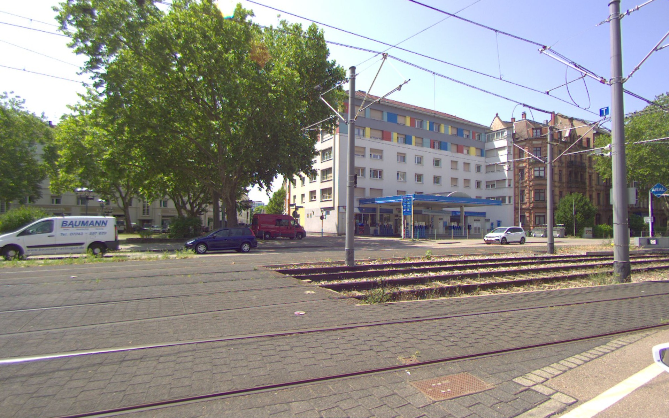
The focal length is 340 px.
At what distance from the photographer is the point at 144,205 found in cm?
7207

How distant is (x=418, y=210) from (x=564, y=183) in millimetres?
27629

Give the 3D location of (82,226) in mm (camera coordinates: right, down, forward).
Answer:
(-11919, 687, 16060)

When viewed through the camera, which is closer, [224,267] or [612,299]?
[612,299]

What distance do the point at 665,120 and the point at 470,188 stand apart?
26597 mm

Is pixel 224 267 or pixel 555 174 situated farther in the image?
pixel 555 174

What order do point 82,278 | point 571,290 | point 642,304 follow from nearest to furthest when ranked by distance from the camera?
point 642,304
point 571,290
point 82,278

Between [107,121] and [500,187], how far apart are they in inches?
2263

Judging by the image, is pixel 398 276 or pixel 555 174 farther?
pixel 555 174

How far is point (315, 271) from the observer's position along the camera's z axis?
11.1 metres

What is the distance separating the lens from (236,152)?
28243mm

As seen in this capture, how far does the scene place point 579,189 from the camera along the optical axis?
200 ft

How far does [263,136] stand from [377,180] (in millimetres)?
26224

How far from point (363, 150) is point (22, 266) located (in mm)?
42610

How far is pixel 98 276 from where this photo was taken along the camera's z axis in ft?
27.8

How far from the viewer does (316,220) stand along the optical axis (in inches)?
2035

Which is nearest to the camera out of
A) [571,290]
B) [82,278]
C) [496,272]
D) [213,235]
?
[571,290]

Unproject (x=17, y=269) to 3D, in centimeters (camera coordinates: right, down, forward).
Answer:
(-882, 154, 946)

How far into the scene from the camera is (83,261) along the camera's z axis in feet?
37.3

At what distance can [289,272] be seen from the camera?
1070 centimetres

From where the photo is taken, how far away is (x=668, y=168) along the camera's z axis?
45.5m

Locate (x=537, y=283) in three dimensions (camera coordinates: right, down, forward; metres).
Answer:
(5.40, 1.85, 9.26)

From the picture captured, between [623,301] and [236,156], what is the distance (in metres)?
23.5
